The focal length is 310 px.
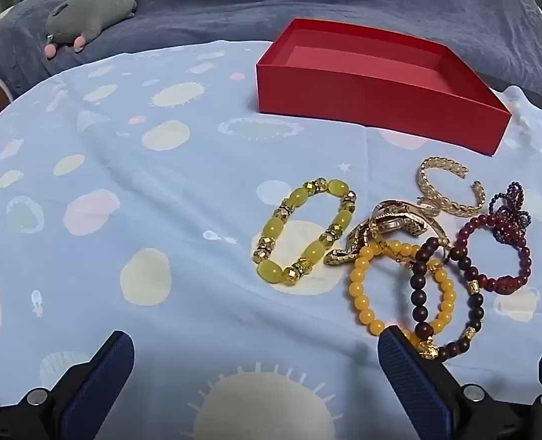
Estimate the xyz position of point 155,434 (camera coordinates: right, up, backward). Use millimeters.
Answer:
(-50, -94, -104)

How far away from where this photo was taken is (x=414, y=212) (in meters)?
0.192

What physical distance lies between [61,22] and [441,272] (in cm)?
126.0

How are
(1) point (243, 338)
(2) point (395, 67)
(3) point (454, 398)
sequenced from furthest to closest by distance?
(2) point (395, 67) > (1) point (243, 338) > (3) point (454, 398)

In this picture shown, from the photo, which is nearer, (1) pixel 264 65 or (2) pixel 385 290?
(2) pixel 385 290

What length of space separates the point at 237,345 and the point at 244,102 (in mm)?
243

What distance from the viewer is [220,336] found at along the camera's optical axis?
139 mm

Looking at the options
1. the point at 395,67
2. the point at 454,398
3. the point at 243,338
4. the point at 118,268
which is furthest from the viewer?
the point at 395,67

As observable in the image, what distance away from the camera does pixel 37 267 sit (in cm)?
16.3

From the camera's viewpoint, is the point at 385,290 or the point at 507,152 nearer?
the point at 385,290

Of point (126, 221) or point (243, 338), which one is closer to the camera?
point (243, 338)

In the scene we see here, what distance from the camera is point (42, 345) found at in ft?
0.416

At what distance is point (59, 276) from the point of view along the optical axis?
0.521 ft

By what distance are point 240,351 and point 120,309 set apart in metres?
0.069

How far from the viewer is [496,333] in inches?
5.20

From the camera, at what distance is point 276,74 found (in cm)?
24.8

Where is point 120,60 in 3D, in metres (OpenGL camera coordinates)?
(-0.266, 0.295, -0.458)

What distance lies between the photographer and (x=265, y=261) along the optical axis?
16.6 centimetres

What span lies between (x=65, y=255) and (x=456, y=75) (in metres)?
0.481

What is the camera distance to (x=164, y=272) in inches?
6.44

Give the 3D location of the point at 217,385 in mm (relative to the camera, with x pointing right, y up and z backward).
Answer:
(-24, -74, -122)

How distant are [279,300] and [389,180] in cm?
12.7
